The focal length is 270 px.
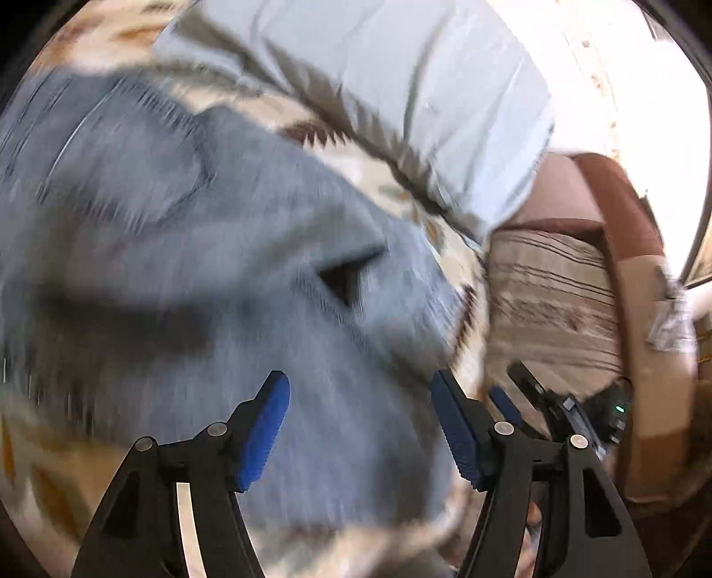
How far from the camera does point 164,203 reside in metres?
0.174

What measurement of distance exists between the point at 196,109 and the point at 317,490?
1.277ft

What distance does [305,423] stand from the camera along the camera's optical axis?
221mm

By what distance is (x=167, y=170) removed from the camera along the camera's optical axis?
17.5cm

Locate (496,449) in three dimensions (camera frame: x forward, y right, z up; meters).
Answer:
(0.066, 0.041, -0.045)

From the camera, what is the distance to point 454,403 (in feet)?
0.293

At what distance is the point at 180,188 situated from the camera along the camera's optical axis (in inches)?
7.24

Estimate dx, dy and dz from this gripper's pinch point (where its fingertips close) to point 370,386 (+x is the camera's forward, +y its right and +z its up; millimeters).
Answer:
(148, 13, -56)

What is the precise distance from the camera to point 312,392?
23.3cm

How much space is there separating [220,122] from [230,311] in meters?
0.188

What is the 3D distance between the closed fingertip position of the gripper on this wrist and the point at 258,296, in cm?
12.6

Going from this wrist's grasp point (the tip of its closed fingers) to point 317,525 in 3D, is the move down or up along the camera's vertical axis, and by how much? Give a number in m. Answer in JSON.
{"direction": "down", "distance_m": 0.182}

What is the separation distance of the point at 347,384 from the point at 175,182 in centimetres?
24.7

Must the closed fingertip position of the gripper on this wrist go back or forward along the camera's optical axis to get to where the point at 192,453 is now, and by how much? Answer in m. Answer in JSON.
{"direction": "back", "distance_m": 0.070}

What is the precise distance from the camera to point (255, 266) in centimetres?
22.3

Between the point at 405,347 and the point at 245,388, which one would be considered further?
the point at 405,347

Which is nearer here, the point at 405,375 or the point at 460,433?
the point at 460,433

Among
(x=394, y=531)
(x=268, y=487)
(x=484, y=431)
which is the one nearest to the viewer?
(x=484, y=431)

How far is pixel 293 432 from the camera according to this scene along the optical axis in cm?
21.2

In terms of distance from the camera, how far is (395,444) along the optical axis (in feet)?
0.931

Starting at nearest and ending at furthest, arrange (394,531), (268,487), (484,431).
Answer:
(484,431) < (268,487) < (394,531)

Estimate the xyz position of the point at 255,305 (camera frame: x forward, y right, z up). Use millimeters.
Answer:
(215, -84, -5)

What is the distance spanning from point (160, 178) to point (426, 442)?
16.26 inches

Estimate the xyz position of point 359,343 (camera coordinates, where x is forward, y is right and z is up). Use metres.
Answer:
(0.280, 0.002, -0.045)

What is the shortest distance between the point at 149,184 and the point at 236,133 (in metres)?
0.102

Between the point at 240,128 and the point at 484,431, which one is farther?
the point at 240,128

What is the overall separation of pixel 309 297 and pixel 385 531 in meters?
0.290
